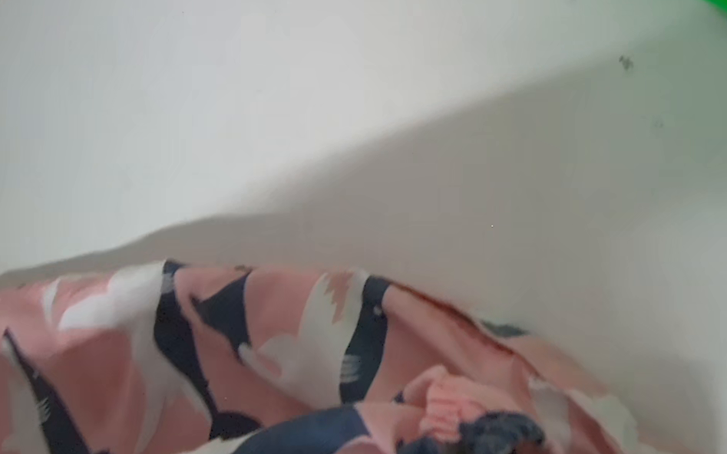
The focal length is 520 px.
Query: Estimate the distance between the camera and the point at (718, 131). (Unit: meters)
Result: 0.179 m
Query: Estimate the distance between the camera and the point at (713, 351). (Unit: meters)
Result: 0.176 m
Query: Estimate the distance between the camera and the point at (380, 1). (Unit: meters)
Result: 0.264 m
